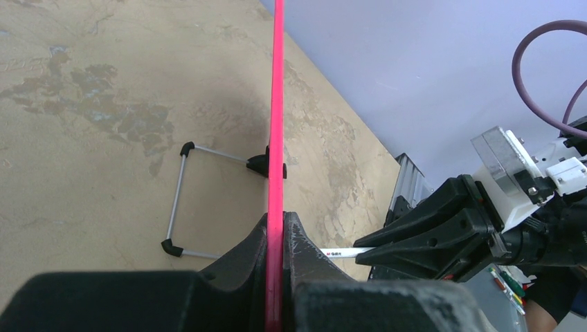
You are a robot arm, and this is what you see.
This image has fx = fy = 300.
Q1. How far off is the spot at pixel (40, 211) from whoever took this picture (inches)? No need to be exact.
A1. Depth: 11 inches.

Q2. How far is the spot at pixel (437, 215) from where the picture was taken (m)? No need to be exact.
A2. The depth is 0.27 metres.

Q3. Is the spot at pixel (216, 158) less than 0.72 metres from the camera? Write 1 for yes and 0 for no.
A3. 1

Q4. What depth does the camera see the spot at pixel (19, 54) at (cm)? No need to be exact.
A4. Its depth is about 33 centimetres.

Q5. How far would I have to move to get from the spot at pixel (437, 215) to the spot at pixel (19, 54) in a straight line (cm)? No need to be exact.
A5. I'd say 48 centimetres.

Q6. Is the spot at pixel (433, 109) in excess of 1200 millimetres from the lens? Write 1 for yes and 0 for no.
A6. 0

